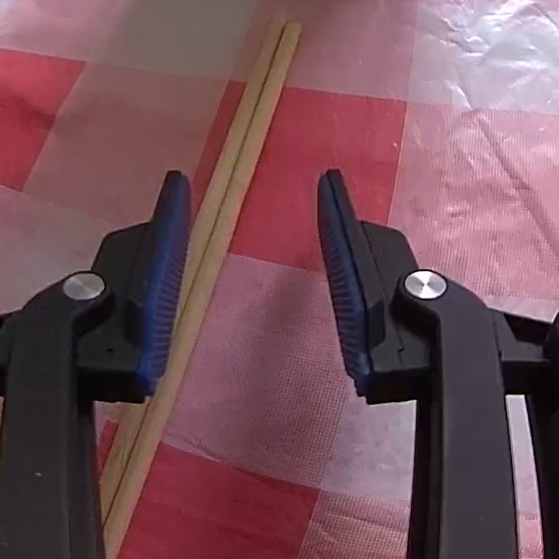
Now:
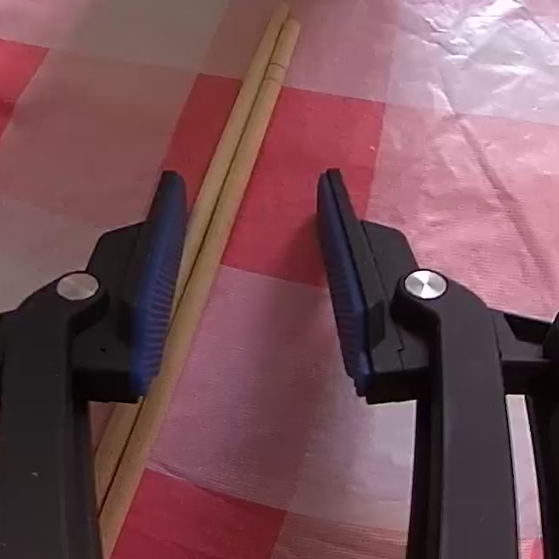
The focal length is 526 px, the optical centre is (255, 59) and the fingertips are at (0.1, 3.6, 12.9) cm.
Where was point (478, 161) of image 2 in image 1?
[495, 153]
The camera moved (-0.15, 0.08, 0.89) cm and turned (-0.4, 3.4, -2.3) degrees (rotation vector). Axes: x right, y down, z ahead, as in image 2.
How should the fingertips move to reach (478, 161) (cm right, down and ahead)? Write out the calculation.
Match in image 1: (495, 153)
Lens distortion: too large to triangulate
Depth ≈ 12.8 cm
Right of the camera ≈ 5.9 cm
Down from the camera ≈ 2.7 cm
Offset = (right, down, depth) − fingertips = (5.9, 2.7, 12.8) − (0.1, 3.6, 12.9) = (5.8, -0.9, -0.1) cm
Would the fingertips close on that exact spot? no
